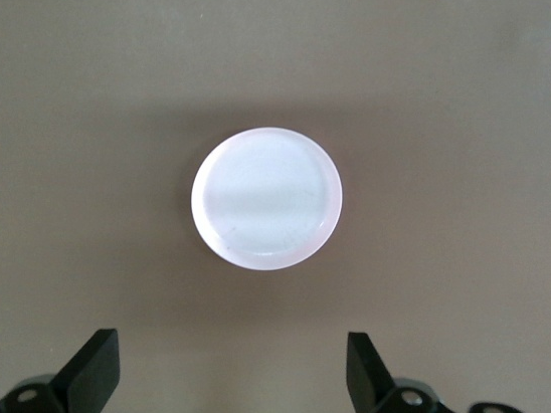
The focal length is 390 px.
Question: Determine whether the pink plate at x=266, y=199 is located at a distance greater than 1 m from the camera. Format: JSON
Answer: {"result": false}

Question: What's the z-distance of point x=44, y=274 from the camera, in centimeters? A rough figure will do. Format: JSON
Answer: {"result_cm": 50}

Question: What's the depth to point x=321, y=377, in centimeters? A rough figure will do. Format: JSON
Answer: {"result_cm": 60}

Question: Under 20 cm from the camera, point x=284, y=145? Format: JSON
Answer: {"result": false}

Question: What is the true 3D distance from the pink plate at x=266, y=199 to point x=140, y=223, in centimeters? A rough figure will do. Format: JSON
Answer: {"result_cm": 16}

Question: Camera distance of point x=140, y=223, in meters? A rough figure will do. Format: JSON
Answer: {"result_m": 0.49}

